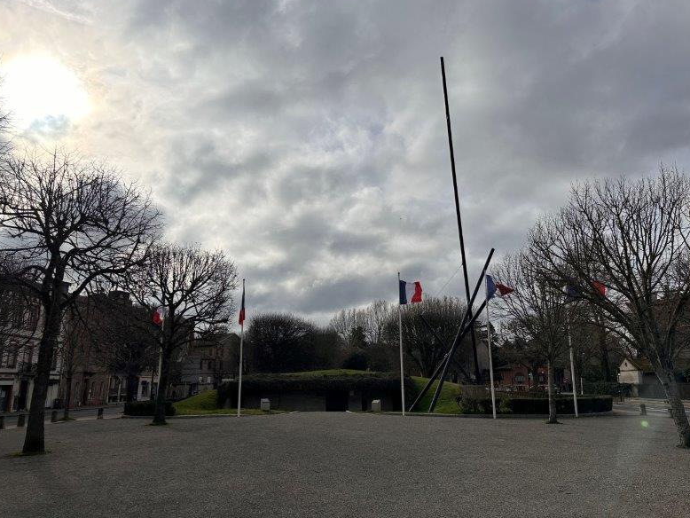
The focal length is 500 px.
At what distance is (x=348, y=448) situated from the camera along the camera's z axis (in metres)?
14.0

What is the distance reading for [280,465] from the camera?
1141cm

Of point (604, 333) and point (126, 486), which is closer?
point (126, 486)

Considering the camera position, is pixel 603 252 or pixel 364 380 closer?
pixel 603 252

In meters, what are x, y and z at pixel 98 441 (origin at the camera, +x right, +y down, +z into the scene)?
(-8.22, 6.09, 16.78)

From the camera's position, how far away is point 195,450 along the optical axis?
1416 cm

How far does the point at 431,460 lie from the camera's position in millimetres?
12045

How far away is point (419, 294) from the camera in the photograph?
94.8 feet

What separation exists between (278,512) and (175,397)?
49.1 meters

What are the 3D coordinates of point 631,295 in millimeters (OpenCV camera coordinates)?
(8625, 1115, 15218)

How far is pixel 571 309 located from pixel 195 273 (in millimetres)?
18292

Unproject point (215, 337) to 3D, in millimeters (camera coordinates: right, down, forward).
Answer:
(-7450, 4509, 28847)

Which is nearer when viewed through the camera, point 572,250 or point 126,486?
point 126,486

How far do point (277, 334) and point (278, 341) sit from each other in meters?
0.89

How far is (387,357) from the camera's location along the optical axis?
6270 centimetres

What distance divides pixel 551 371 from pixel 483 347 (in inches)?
1653

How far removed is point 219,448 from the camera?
1433 centimetres

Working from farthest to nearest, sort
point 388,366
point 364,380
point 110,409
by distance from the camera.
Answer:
point 388,366 > point 110,409 > point 364,380

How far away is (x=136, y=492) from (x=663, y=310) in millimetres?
17416

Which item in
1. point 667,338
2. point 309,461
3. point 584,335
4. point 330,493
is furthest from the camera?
point 584,335

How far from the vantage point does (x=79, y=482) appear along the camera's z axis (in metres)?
9.98

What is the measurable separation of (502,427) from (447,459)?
9.22 m

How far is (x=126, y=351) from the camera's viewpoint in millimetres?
42495
